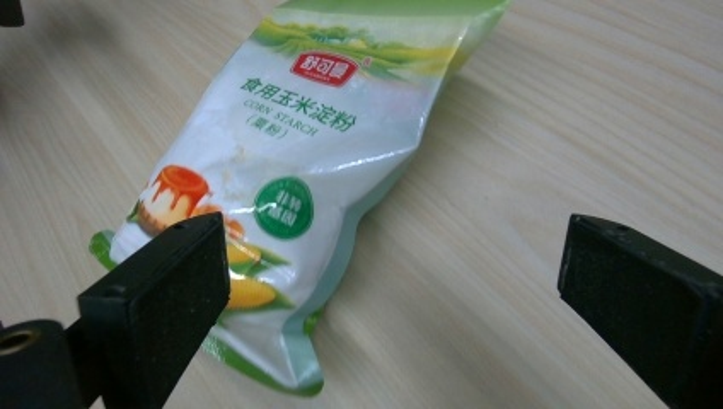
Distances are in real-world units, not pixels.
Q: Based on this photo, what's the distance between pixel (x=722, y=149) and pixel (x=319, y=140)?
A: About 18.4 centimeters apart.
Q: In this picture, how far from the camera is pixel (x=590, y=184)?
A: Around 17.5 centimeters.
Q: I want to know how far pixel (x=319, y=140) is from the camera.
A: Looks like 16.4 centimeters.
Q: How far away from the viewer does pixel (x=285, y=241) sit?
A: 15.1 centimeters from the camera.
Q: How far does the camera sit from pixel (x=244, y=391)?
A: Its depth is about 17.6 centimeters.
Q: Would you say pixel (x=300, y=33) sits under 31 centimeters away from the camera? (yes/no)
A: yes
